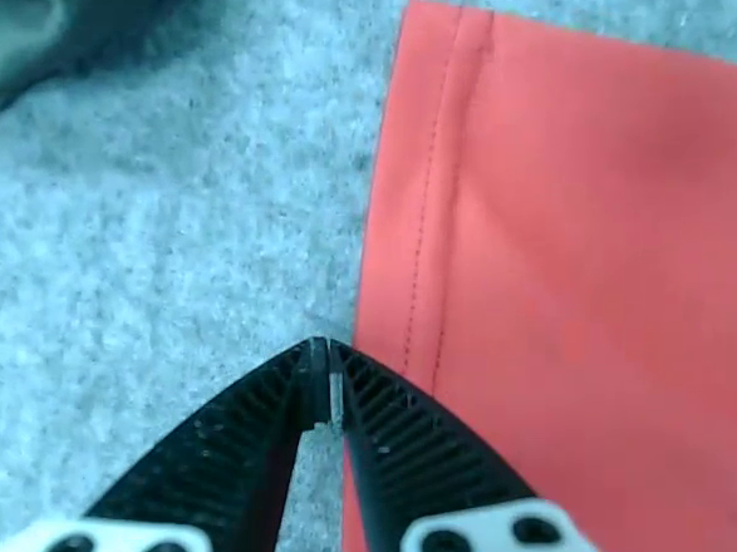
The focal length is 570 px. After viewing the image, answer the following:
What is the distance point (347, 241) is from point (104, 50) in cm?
6.9

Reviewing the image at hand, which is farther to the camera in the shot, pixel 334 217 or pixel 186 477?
pixel 334 217

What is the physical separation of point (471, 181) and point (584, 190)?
0.083ft

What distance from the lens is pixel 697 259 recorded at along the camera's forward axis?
130 millimetres

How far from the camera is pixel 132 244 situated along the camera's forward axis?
0.129m

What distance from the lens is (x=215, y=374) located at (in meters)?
0.132

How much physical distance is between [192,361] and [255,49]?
0.072 m

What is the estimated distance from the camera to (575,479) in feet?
0.427

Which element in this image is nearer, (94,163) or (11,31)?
(11,31)

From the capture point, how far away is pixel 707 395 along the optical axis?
0.129m

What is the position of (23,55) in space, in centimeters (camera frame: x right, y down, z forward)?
(-5.8, -3.7, 9.4)

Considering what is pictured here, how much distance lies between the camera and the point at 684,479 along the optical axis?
130mm

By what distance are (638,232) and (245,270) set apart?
0.088 meters

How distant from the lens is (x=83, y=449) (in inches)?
5.24

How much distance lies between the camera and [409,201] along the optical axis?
0.416 feet

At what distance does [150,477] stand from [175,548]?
1.6 cm

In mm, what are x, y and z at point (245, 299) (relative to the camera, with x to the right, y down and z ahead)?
(-28, 5, 131)

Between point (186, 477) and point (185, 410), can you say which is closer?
point (186, 477)

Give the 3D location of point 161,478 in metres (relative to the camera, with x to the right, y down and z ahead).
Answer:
(-0.031, 0.030, 0.086)

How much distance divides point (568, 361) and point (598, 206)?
3.5cm

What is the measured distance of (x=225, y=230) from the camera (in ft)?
0.423
